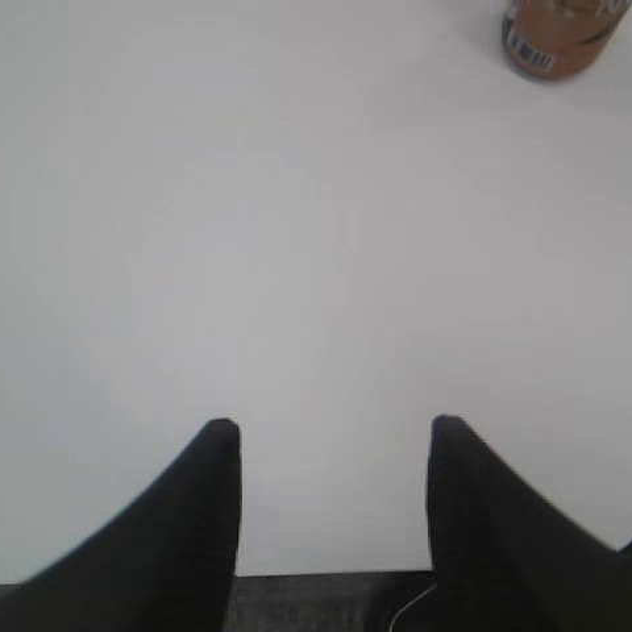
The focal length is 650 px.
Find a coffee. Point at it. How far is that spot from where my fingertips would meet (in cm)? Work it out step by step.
Where the fingertips would meet: pixel (333, 465), depth ≈ 12.0 cm
Coffee: pixel (554, 37), depth ≈ 32.5 cm
Forward = object depth − fingertip depth = 32.5 − 12.0 = 20.5 cm
Right of the fingertips ≈ 11.4 cm
Down from the fingertips ≈ -16.0 cm
Straight-line distance = √(forward² + right² + down²) = √(20.5² + 11.4² + (-16.0)²) = 28.4 cm
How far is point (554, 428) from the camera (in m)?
0.311
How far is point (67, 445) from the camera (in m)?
0.312
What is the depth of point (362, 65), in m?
0.371
